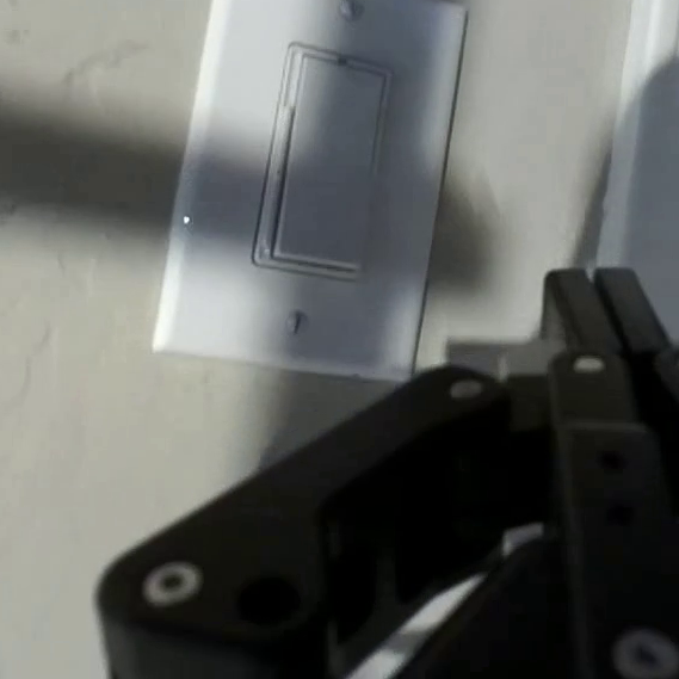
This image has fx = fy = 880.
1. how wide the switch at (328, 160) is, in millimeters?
32 millimeters
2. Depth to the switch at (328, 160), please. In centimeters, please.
26.8 centimeters
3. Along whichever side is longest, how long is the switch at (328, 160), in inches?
2.6 inches
